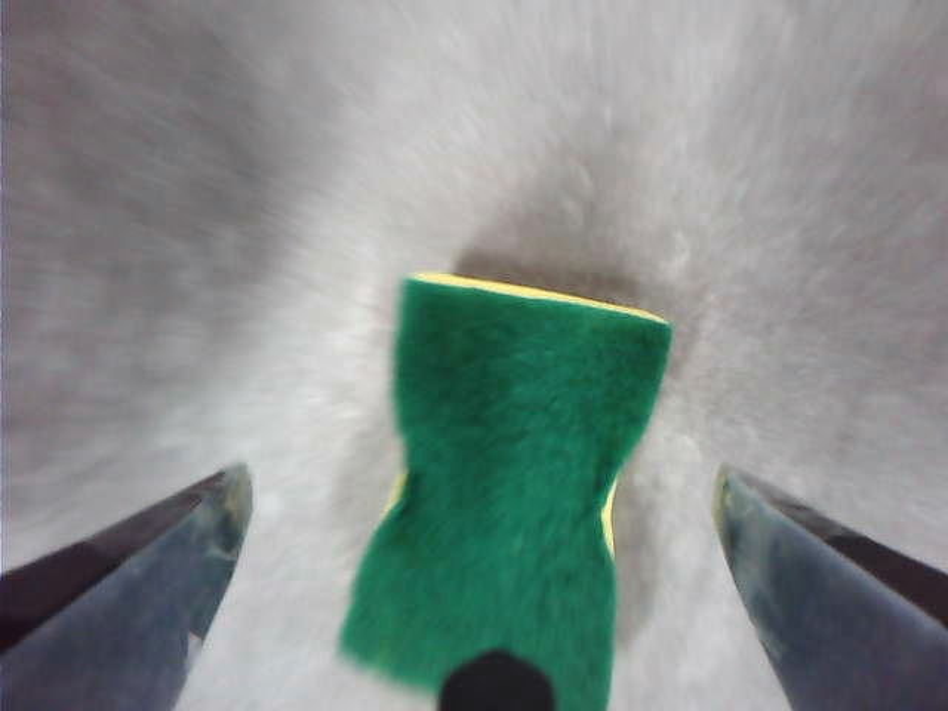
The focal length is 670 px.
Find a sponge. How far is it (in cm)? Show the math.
Position in the image: (528, 385)
Endpoints: (476, 658), (540, 290)
Span in pixels = √((540 - 476)² + (658 - 290)²) = 374 px
Physical span ≈ 9.1 cm
Depth = focal length × physical span / span in pixels = 670 × 9.1 / 374 = 16.3 cm
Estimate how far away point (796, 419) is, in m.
0.184
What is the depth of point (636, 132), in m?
0.192
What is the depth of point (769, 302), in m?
0.186
